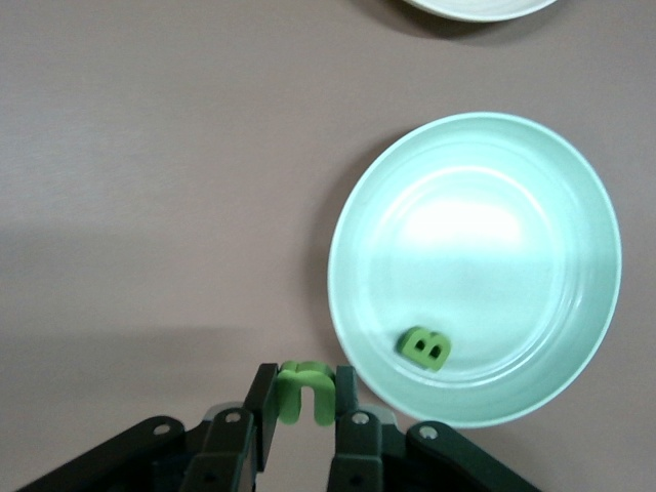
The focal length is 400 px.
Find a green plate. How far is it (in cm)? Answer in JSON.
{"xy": [477, 233], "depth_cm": 27.0}
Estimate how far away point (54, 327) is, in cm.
23.5
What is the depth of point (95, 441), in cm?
24.4
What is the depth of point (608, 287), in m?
0.266
